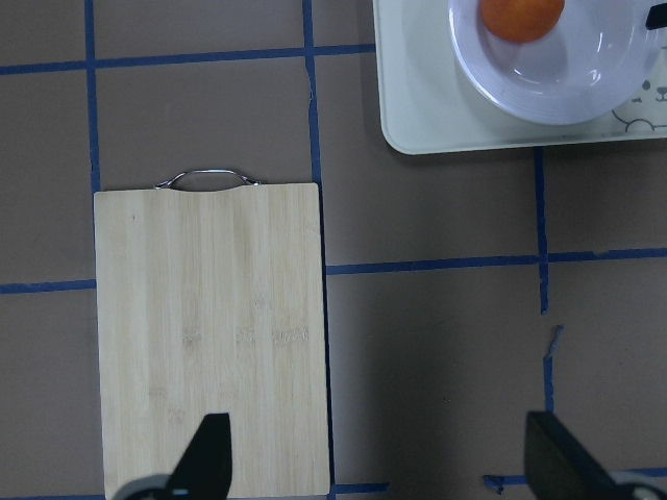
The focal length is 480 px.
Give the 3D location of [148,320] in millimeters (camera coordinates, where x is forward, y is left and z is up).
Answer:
(521, 202, -74)

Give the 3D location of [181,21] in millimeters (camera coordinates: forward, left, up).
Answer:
(526, 168, 252)

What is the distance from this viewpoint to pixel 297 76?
1.722 ft

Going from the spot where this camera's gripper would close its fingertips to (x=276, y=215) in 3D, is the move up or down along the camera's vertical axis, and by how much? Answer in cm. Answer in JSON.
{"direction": "up", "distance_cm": 9.7}

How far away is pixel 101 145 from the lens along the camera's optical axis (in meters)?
0.527

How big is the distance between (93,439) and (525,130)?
0.577m

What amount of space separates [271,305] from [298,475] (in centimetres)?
18.3

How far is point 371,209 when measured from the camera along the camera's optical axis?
524 millimetres

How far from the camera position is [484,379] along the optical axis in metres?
0.520

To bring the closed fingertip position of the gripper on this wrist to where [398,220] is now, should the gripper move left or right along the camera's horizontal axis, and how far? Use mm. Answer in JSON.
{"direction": "right", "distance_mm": 55}

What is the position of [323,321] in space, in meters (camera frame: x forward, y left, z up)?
(0.520, 0.014, -0.075)

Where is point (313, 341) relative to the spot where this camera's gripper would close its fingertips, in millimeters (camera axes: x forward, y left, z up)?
(358, 37, -38)

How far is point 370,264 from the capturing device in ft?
1.718

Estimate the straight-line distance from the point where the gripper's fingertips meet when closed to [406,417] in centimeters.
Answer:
38.8

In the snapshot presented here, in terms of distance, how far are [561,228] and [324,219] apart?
25.3 centimetres

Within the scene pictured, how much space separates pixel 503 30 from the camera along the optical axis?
1.585 ft

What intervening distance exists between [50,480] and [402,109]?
0.559 metres

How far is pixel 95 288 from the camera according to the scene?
0.527 meters

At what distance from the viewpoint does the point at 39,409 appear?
0.529 m

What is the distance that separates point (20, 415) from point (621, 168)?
2.320 ft

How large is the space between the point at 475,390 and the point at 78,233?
1.520 ft

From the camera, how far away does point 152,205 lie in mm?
523
